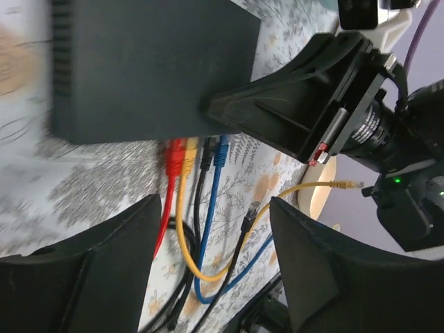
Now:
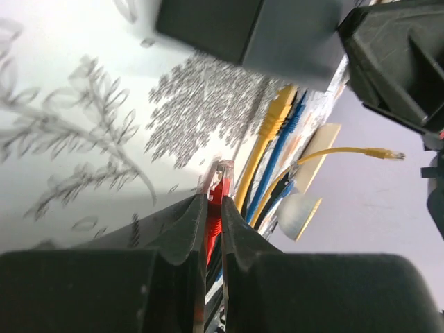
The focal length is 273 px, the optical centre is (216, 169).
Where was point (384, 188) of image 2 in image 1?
hidden
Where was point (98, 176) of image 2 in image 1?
[26, 242]
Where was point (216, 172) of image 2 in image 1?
hidden
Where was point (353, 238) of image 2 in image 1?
hidden
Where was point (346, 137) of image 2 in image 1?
hidden
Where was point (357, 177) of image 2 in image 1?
hidden
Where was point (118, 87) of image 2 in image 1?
[24, 201]
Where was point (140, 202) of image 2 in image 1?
hidden
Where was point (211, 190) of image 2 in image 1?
hidden
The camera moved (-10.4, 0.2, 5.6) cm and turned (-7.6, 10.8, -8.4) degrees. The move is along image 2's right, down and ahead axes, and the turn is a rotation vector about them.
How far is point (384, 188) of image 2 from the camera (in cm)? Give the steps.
Match in image 1: hidden, so can't triangulate
Depth ≈ 66.0 cm
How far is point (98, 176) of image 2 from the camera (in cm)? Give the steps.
Match in image 1: (26, 242)
Lens distortion: small
Corrected for the turn = (26, 242) rotated by (7.6, -10.8, 8.4) degrees = (-65, 177)
Disparity in x = -65 - 98 = -163 px
Pixels from centre = -65 - 216 = -281 px
Depth = (focal length * move right - pixels from centre * move ahead) / disparity = (273 * (-10.4) - (-281) * 5.6) / (-163) = (-2839.2 - (-1573.6)) / (-163) = -1265.6 / (-163) = 7.8 cm
